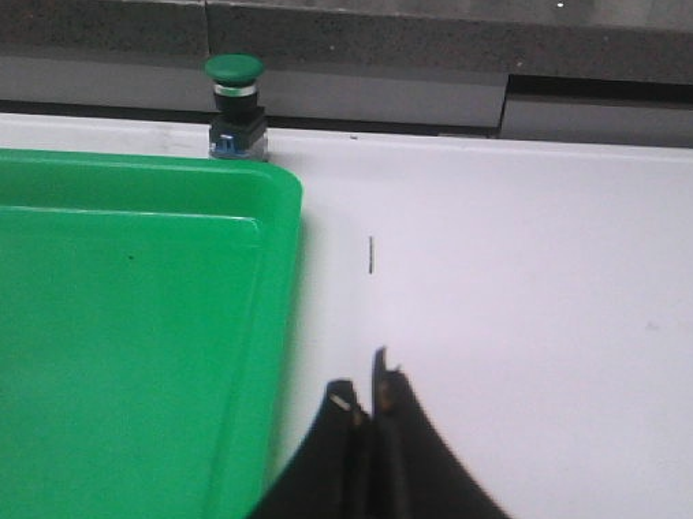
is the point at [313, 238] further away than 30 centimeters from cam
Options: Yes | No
Yes
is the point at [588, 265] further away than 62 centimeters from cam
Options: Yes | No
No
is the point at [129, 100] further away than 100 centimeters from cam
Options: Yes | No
No
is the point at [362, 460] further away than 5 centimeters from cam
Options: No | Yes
Yes
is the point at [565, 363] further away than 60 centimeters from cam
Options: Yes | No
No
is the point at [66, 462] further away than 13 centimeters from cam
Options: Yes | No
Yes
